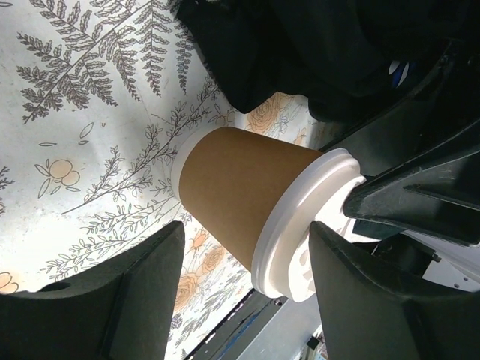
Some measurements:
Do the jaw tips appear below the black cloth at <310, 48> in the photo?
Yes
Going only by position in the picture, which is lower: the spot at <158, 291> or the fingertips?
The spot at <158, 291>
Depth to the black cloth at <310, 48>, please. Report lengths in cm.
About 16.8 centimetres
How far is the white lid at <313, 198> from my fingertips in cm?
About 3.4 centimetres
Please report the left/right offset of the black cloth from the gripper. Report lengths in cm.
Right: 3.3 centimetres
